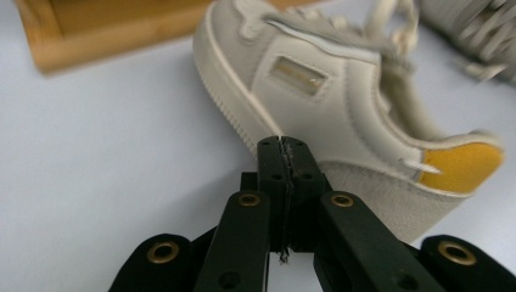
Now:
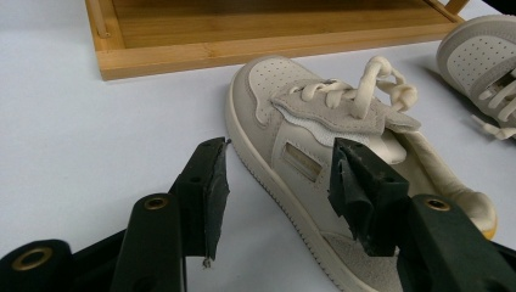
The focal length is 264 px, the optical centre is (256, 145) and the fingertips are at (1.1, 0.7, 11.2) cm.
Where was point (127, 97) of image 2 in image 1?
[72, 92]
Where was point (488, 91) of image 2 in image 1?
[471, 27]
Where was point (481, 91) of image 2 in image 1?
[463, 28]
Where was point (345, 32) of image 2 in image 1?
out of view
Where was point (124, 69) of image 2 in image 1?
[65, 61]
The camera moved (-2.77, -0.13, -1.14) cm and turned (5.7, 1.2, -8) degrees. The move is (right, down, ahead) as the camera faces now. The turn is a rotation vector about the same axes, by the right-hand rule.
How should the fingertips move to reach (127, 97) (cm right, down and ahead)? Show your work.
Same point in image 1: (72, 92)
Lens distortion: small
Corrected for the turn = (72, 92) rotated by (-5.7, -1.2, 8) degrees = (75, 93)
Parallax in x = 75 - 127 = -52 px
Pixels from centre = 75 - 256 = -181 px
Depth = (focal length × move right - pixels from centre × move ahead) / parallax = (264 × (-2.77) - (-181) × (-1.14)) / (-52) = (-731.28 - 206.34) / (-52) = -937.62 / (-52) = 18.0 cm
Right of the camera = (x - centre x) × depth / focal length = (127 - 256) × 18.0 / 264 = -8.8 cm
Down from the camera = (y - centre y) × depth / focal length = (97 - 145) × 18.0 / 264 = -3.3 cm
From the fingertips = (right, down, depth) - fingertips = (-8.8, -3.3, 18.0) - (1.1, 0.7, 11.2) = (-9.9, -4.0, 6.8) cm
Is that point where the fingertips would close? no
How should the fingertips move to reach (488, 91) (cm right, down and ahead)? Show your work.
Same point in image 1: (471, 27)
Lens distortion: small
Corrected for the turn = (471, 27) rotated by (-5.7, -1.2, 8) degrees = (467, 88)
Parallax in x = 467 - 488 = -21 px
Pixels from centre = 467 - 256 = 211 px
Depth = (focal length × move right - pixels from centre × move ahead) / parallax = (264 × (-2.77) - 211 × (-1.14)) / (-21) = (-731.28 - (-240.54)) / (-21) = -490.74 / (-21) = 23.4 cm
Right of the camera ≈ 20.8 cm
Down from the camera ≈ -4.8 cm
From the fingertips = (right, down, depth) - fingertips = (20.8, -4.8, 23.4) - (1.1, 0.7, 11.2) = (19.7, -5.5, 12.2) cm
Is that point where the fingertips would close? no
